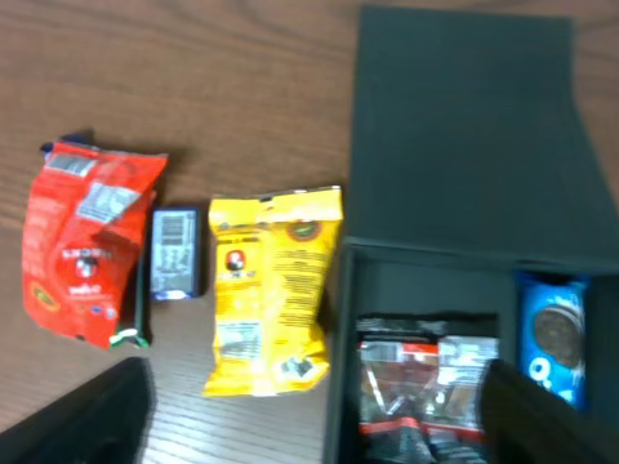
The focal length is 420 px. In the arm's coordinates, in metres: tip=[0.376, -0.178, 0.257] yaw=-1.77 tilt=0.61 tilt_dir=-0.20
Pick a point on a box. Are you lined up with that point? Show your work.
Box: pixel (479, 199)
Where the gripper would land if lowered vertically: (310, 323)
Gap right in the image ≈ 0.122 m
Gap up in the image ≈ 0.092 m
Image right, in the arm's axes = (cos(yaw), sin(yaw)) = (cos(-1.77), sin(-1.77)) = (-0.198, -0.980)
Image up, in the arm's axes = (-sin(yaw), cos(yaw)) = (0.980, -0.198)
Move = gap right * image right + gap up * image up = 0.122 * (-0.198, -0.980) + 0.092 * (0.980, -0.198) = (0.066, -0.138) m
Target = tip + move = (0.376, -0.178) + (0.066, -0.138) = (0.442, -0.316) m
Distance to move = sqrt(0.066^2 + (-0.138)^2) = 0.153 m
Lined up (within 0.02 m)? 0.153 >= 0.02, so no
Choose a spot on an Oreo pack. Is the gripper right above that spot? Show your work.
Oreo pack: pixel (553, 365)
Where the gripper would land if lowered vertically: (310, 323)
Gap right in the image ≈ 0.178 m
Gap up in the image ≈ -0.028 m
Image right, in the arm's axes = (cos(yaw), sin(yaw)) = (cos(-1.77), sin(-1.77)) = (-0.198, -0.980)
Image up, in the arm's axes = (-sin(yaw), cos(yaw)) = (0.980, -0.198)
Move = gap right * image right + gap up * image up = 0.178 * (-0.198, -0.980) + (-0.028) * (0.980, -0.198) = (-0.063, -0.169) m
Target = tip + move = (0.376, -0.178) + (-0.063, -0.169) = (0.313, -0.347) m
Distance to move = sqrt((-0.063)^2 + (-0.169)^2) = 0.180 m
Lined up (within 0.02 m)? 0.180 >= 0.02, so no
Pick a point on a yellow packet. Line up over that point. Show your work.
Yellow packet: pixel (275, 230)
Where the gripper would land if lowered vertically: (310, 323)
Gap right in the image ≈ -0.029 m
Gap up in the image ≈ 0.074 m
Image right, in the arm's axes = (cos(yaw), sin(yaw)) = (cos(-1.77), sin(-1.77)) = (-0.198, -0.980)
Image up, in the arm's axes = (-sin(yaw), cos(yaw)) = (0.980, -0.198)
Move = gap right * image right + gap up * image up = -0.029 * (-0.198, -0.980) + 0.074 * (0.980, -0.198) = (0.078, 0.014) m
Target = tip + move = (0.376, -0.178) + (0.078, 0.014) = (0.454, -0.164) m
Distance to move = sqrt(0.078^2 + 0.014^2) = 0.079 m
Lined up to begin with (within 0.02 m)? 0.079 >= 0.02, so no
